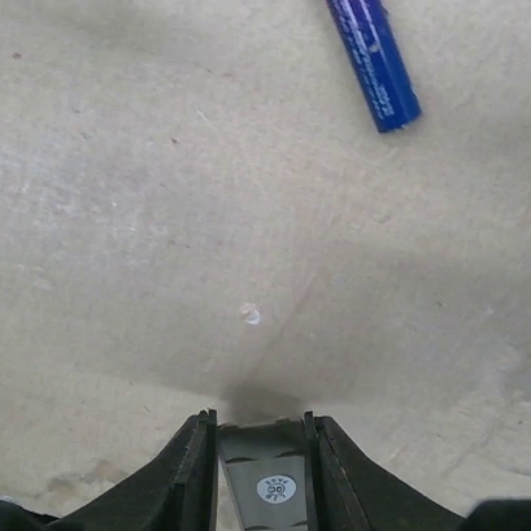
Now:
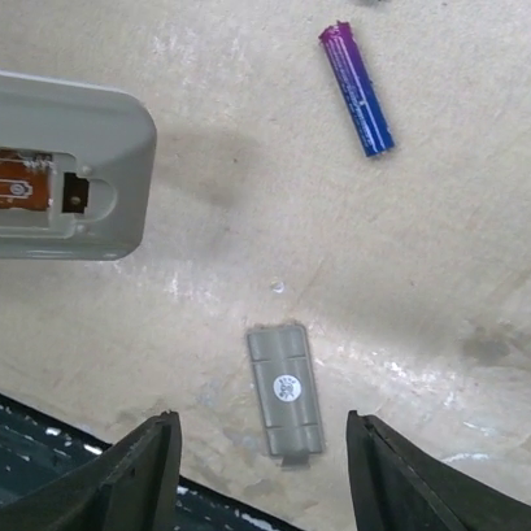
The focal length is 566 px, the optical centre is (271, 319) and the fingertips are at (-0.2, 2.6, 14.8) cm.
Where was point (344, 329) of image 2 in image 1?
[346, 365]
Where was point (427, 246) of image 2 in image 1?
[463, 252]
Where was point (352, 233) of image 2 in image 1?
[355, 239]
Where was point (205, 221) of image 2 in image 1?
[137, 232]
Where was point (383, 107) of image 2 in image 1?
[403, 52]
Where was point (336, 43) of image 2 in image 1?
out of view
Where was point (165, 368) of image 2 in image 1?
[105, 424]
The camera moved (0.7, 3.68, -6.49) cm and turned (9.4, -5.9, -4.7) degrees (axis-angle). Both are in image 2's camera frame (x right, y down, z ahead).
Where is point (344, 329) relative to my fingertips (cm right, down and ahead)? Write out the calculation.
Match in image 1: (346, 365)
Lens distortion: small
With the camera's turn undone = (346, 365) rotated by (-9.4, 5.9, 4.7) degrees = (401, 471)
Shift in y = 471 − 329 = 142 px
Pixels from centre = 471 − 319 = 152 px
Depth = (focal length × move down − pixels from centre × move ahead) ÷ shift = (566 × 3.68 − 152 × (-6.49)) ÷ 142 = (2082.88 − (-986.48)) ÷ 142 = 3069.36 ÷ 142 = 21.6 cm
Right of the camera = (x − centre x) × depth ÷ focal length = (344 − 271) × 21.6 ÷ 566 = 2.8 cm
Down from the camera = (y − centre y) × depth ÷ focal length = (329 − 319) × 21.6 ÷ 566 = 0.4 cm
Offset = (right, down, depth) − fingertips = (2.8, 0.4, 21.6) − (-0.2, 2.6, 14.8) = (3.0, -2.2, 6.8) cm
Between the fingers? no
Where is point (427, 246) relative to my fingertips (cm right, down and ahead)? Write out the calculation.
Match in image 1: (463, 252)
Lens distortion: small
With the camera's turn undone = (463, 252) rotated by (-9.4, 5.9, 4.7) degrees = (531, 363)
Shift in y = 363 − 246 = 117 px
Pixels from centre = 363 − 319 = 44 px
Depth = (focal length × move down − pixels from centre × move ahead) ÷ shift = (566 × 3.68 − 44 × (-6.49)) ÷ 117 = (2082.88 − (-285.56)) ÷ 117 = 2368.44 ÷ 117 = 20.2 cm
Right of the camera = (x − centre x) × depth ÷ focal length = (427 − 271) × 20.2 ÷ 566 = 5.6 cm
Down from the camera = (y − centre y) × depth ÷ focal length = (246 − 319) × 20.2 ÷ 566 = -2.6 cm
Offset = (right, down, depth) − fingertips = (5.6, -2.6, 20.2) − (-0.2, 2.6, 14.8) = (5.8, -5.2, 5.4) cm
Between the fingers? no
